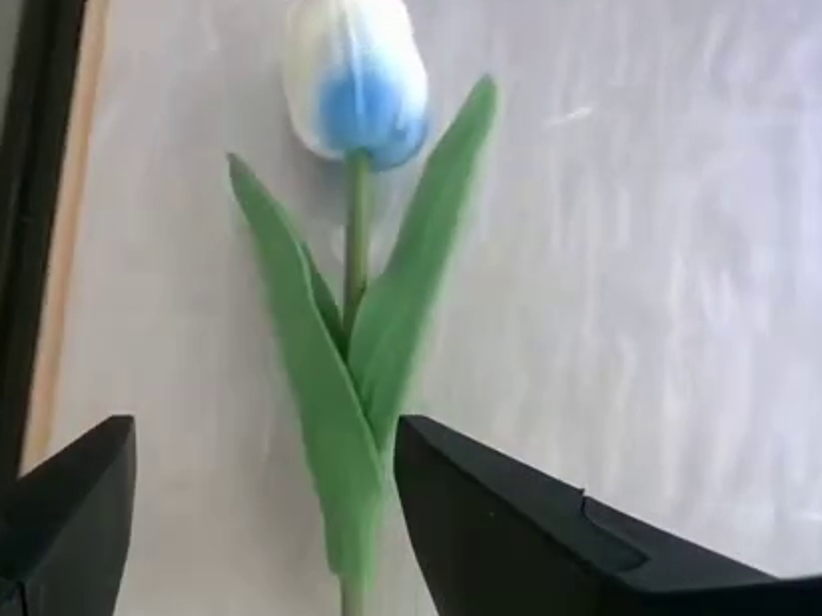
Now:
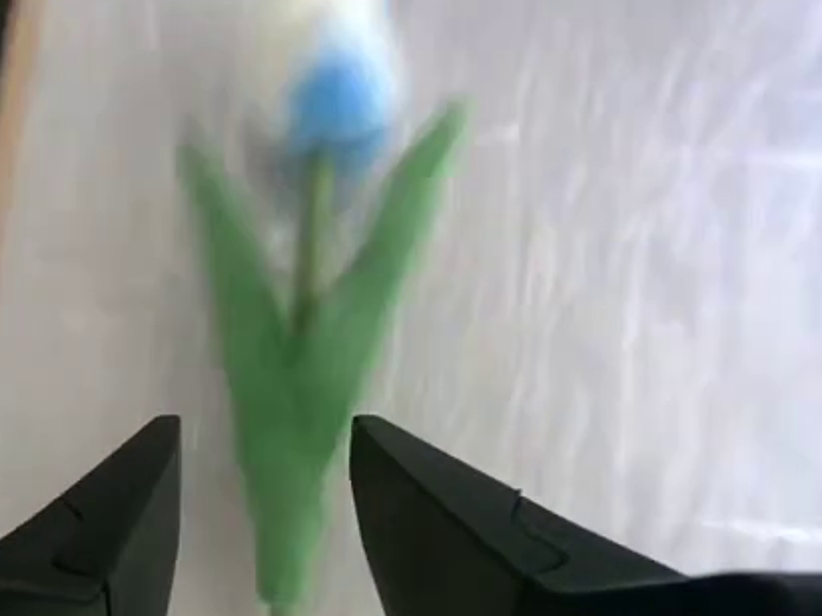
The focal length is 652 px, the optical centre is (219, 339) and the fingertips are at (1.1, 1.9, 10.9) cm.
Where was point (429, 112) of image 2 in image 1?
[470, 91]
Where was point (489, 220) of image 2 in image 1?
[532, 189]
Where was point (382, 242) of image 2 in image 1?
[426, 226]
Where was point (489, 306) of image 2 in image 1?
[536, 265]
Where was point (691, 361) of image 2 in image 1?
[742, 313]
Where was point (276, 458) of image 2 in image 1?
[334, 439]
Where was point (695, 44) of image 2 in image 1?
[739, 4]
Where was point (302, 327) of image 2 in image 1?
[350, 317]
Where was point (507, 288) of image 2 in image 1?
[552, 250]
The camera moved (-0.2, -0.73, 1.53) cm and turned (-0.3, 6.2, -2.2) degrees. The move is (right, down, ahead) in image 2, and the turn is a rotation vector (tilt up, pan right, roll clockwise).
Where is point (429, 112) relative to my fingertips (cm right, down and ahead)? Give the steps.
In image 1: (470, 91)
Lens distortion: small
Without the rotation = (470, 91) rotated by (0.3, -6.2, 2.2) degrees = (401, 104)
Shift in x = 401 - 429 = -28 px
Pixels from centre = 401 - 219 = 182 px
Depth = (focal length * move right - pixels from centre * move ahead) / shift = (652 * (-0.2) - 182 * 1.53) / (-28) = (-130.4 - 278.46) / (-28) = -408.86 / (-28) = 14.6 cm
Right of the camera = (x - centre x) * depth / focal length = (429 - 219) * 14.6 / 652 = 4.7 cm
Down from the camera = (y - centre y) * depth / focal length = (112 - 339) * 14.6 / 652 = -5.1 cm
From the fingertips = (right, down, depth) - fingertips = (4.7, -5.1, 14.6) - (1.1, 1.9, 10.9) = (3.6, -7.0, 3.7) cm
Between the fingers? no
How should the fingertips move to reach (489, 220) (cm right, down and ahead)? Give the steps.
In image 1: (532, 189)
Lens distortion: small
Without the rotation = (532, 189) rotated by (0.3, -6.2, 2.2) degrees = (455, 202)
Shift in x = 455 - 489 = -34 px
Pixels from centre = 455 - 219 = 236 px
Depth = (focal length * move right - pixels from centre * move ahead) / shift = (652 * (-0.2) - 236 * 1.53) / (-34) = (-130.4 - 361.08) / (-34) = -491.48 / (-34) = 14.5 cm
Right of the camera = (x - centre x) * depth / focal length = (489 - 219) * 14.5 / 652 = 6.0 cm
Down from the camera = (y - centre y) * depth / focal length = (220 - 339) * 14.5 / 652 = -2.6 cm
From the fingertips = (right, down, depth) - fingertips = (6.0, -2.6, 14.5) - (1.1, 1.9, 10.9) = (4.9, -4.5, 3.6) cm
Between the fingers? no
